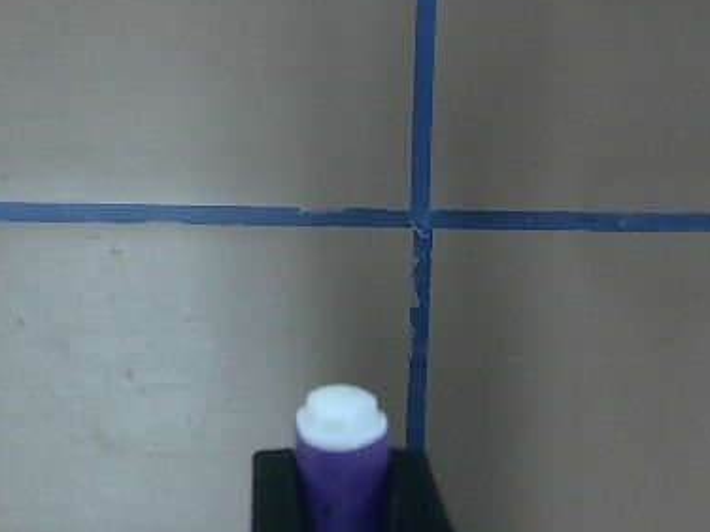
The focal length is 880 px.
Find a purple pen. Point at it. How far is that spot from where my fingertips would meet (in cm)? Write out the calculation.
Where the fingertips would meet: pixel (339, 503), depth ≈ 16.0 cm
Purple pen: pixel (344, 451), depth ≈ 13.9 cm
Ahead = object depth − fingertip depth = 13.9 − 16.0 = -2.1 cm
Right of the fingertips ≈ -0.1 cm
Down from the fingertips ≈ -1.6 cm
Total distance = √(ahead² + right² + down²) = √((-2.1)² + (-0.1)² + (-1.6)²) = 2.6 cm
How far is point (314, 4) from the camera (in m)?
0.441
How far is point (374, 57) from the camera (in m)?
0.445
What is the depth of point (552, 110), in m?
0.448
